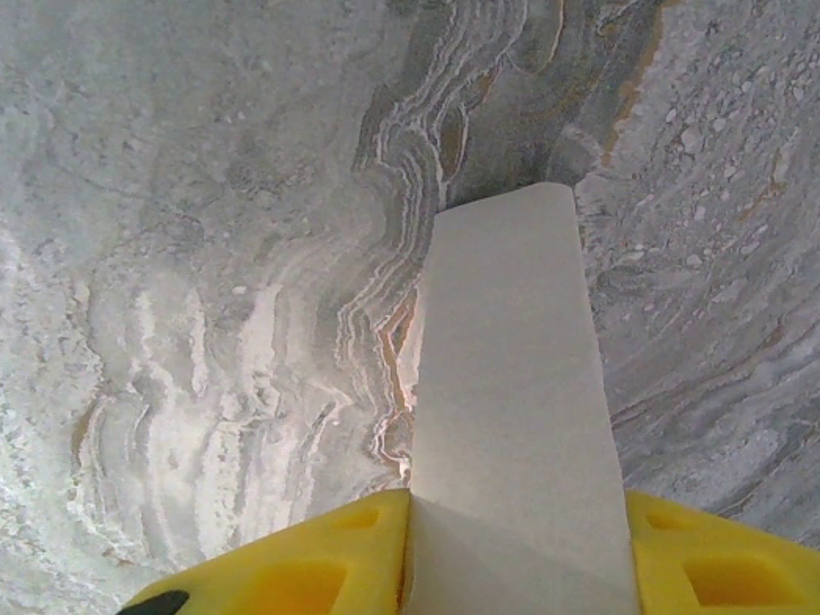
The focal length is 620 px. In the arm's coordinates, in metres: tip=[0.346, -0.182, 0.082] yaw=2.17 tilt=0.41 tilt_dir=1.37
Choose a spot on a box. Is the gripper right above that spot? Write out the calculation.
Box: pixel (510, 388)
Spot straight below the gripper: (422, 251)
Error right in the image ≈ 0.004 m
Error up in the image ≈ 0.015 m (measured parallel to the ground, though from here the point appears below the landing spot)
Image right, in the arm's axes = (cos(yaw), sin(yaw)) = (cos(2.17), sin(2.17)) = (-0.564, 0.826)
Image up, in the arm's axes = (-sin(yaw), cos(yaw)) = (-0.826, -0.564)
Move = error right × image right + error up × image up = 0.004 × (-0.564, 0.826) + 0.015 × (-0.826, -0.564) = (-0.015, -0.005) m
New position = tip + move = (0.346, -0.182) + (-0.015, -0.005) = (0.331, -0.187) m
Length of the move = √((-0.015)² + (-0.005)²) = 0.016 m
Lined up (within 0.02 m)? 0.016 < 0.02, so yes
